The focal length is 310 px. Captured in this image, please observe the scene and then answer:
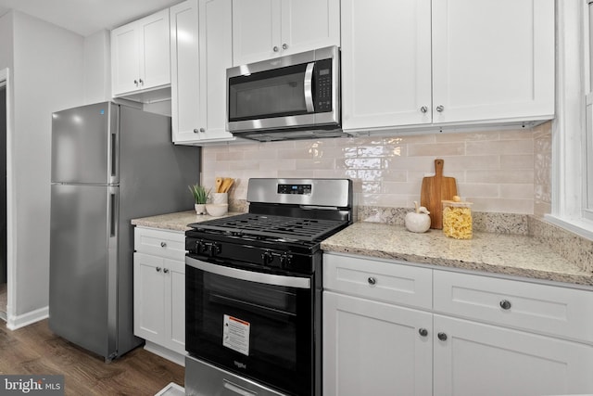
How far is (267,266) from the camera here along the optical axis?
151cm

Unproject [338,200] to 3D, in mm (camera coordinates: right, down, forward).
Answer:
(268, 18, 1967)

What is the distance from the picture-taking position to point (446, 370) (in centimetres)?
122

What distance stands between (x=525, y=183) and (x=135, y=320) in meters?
2.58

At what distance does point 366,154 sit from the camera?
2025 mm

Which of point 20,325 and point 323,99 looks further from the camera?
point 20,325

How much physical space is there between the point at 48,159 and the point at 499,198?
3542 mm

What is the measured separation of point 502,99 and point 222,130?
164 centimetres

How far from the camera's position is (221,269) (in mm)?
1637

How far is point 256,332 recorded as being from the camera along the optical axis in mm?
1569

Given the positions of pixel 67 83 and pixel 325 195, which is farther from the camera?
pixel 67 83

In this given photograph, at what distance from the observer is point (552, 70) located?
4.33 feet

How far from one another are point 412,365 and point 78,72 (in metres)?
3.65

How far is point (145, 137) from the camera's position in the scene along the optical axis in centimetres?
223

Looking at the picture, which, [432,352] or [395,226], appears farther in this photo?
[395,226]

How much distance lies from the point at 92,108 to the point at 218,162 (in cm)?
95

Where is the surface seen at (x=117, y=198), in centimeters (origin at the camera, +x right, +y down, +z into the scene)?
(-120, 0, 207)

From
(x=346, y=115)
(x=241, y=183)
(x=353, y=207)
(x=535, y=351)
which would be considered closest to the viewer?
(x=535, y=351)

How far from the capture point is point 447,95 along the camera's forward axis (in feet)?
4.92

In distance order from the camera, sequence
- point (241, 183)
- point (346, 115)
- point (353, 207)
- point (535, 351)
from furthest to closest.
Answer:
point (241, 183) → point (353, 207) → point (346, 115) → point (535, 351)

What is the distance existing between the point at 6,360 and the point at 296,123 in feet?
8.32

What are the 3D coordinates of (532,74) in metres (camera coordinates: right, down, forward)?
(1.03, -0.54, 1.35)

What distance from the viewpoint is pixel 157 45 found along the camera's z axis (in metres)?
2.44
